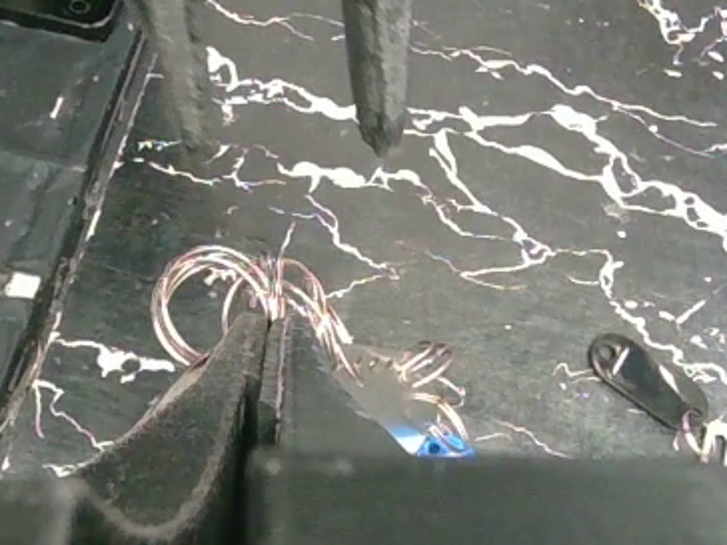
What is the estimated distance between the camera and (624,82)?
15.92 inches

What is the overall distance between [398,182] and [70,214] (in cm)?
13.1

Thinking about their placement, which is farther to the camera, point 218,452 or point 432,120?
point 432,120

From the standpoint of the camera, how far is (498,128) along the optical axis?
379 mm

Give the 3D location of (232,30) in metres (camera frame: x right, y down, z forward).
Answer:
(-0.058, -0.106, 0.374)

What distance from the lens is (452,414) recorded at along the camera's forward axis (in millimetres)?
318

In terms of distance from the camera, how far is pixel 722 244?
14.77 inches

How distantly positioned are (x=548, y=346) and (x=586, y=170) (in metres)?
0.086

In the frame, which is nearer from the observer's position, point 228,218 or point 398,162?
point 228,218

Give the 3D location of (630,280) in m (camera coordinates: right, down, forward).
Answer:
(0.107, 0.003, 0.358)

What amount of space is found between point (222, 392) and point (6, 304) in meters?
0.228

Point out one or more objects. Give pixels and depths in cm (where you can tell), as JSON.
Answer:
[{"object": "black-headed key", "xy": [640, 380], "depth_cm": 33.7}, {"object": "keyring", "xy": [236, 288]}]

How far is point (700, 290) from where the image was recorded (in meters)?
0.363

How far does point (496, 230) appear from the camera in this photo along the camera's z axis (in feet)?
1.169

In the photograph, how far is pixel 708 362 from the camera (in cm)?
34.9

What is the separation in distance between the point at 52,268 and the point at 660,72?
287 millimetres

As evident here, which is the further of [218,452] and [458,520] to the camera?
[218,452]

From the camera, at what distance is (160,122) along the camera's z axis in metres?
0.347
